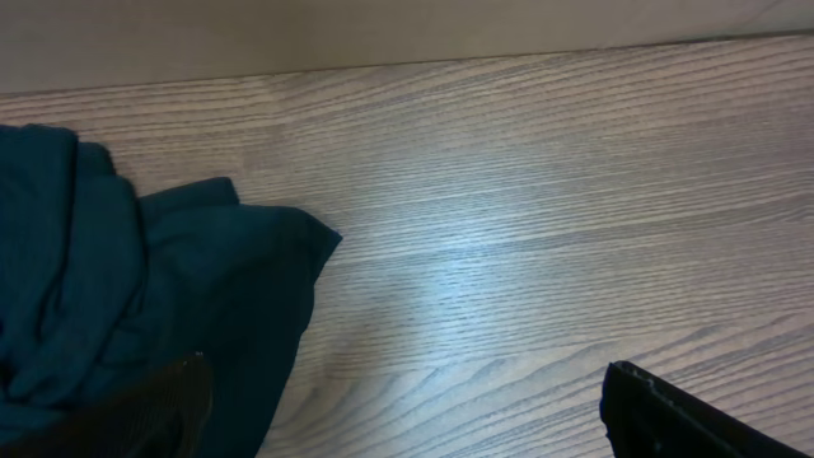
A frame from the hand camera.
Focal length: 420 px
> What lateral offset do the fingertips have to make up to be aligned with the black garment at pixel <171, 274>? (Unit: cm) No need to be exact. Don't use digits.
Left: seventeen centimetres.
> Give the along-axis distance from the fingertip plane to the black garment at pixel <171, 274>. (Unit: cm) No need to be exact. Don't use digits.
Nineteen centimetres.
